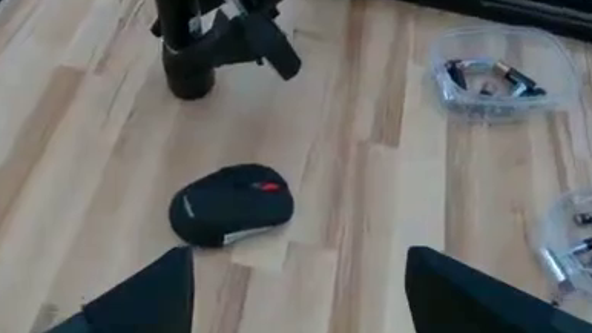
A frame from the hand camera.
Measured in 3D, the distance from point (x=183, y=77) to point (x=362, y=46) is 0.223 metres.
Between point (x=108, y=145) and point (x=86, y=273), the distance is 0.130 metres.
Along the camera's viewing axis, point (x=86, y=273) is 0.383 metres out.
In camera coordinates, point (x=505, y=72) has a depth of 0.579 metres.
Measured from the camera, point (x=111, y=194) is 0.428 metres away.
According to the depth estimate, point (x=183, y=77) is 0.476 metres from the camera.
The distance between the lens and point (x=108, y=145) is 0.458 metres.
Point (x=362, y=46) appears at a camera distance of 0.588 metres.
